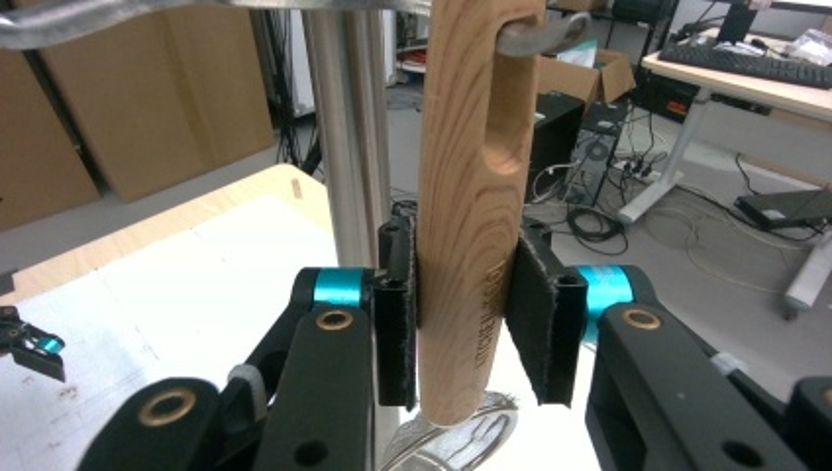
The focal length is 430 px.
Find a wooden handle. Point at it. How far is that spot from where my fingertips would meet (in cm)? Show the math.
Where the fingertips would meet: at (449, 259), depth ≈ 11.2 cm
Wooden handle: at (481, 85), depth ≈ 7.4 cm
Forward = object depth − fingertip depth = 7.4 − 11.2 = -3.8 cm
Right of the fingertips ≈ 0.3 cm
Down from the fingertips ≈ -3.2 cm
Total distance = √(forward² + right² + down²) = √((-3.8)² + 0.3² + (-3.2)²) = 5.0 cm
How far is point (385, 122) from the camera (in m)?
0.118
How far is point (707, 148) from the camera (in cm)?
222.4
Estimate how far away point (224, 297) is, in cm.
53.1
